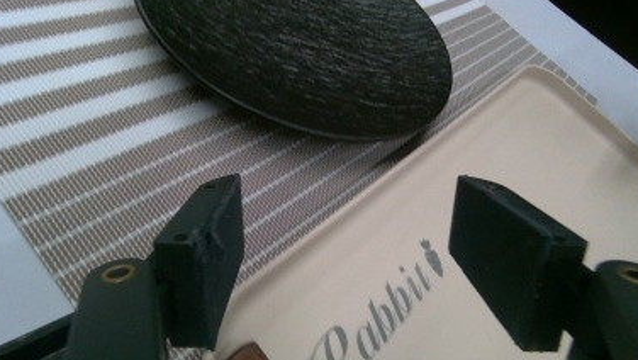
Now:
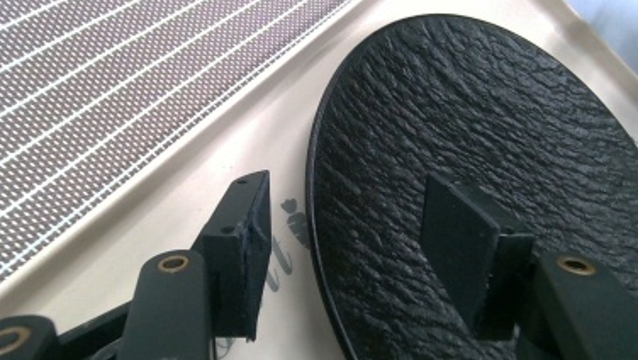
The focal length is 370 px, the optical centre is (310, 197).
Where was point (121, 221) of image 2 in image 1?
[327, 235]
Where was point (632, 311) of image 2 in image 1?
on the gripper
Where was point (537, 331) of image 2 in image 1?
on the gripper
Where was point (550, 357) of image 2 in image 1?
on the gripper
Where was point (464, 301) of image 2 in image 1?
on the gripper
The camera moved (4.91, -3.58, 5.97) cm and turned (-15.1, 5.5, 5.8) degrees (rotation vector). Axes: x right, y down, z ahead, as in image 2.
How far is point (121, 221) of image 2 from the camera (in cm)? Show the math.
In image 1: (327, 235)
Lens distortion: small
Corrected for the turn = (327, 235) rotated by (15.1, -5.5, -5.8) degrees = (290, 137)
Parallax in x = 290 - 121 = 169 px
Pixels from centre = 290 - 310 = -20 px
Depth = (focal length × move right - pixels from centre × move ahead) / parallax = (370 × 4.91 - (-20) × 5.97) / 169 = (1816.7 - (-119.4)) / 169 = 1936.1 / 169 = 11.5 cm
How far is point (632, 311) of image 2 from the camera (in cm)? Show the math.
In image 1: it moves with the camera, so can't triangulate
Depth by eye ≈ 5.7 cm
